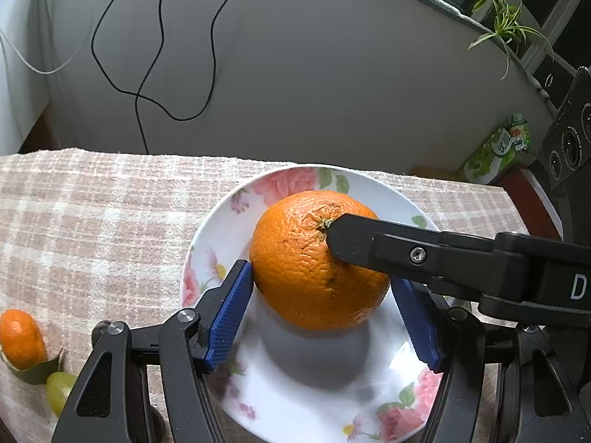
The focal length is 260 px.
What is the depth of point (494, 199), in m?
0.332
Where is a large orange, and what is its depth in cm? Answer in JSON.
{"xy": [319, 291], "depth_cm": 10.2}
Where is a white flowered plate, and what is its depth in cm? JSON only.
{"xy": [351, 392], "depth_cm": 11.7}
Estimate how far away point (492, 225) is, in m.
0.288
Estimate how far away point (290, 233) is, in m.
0.111
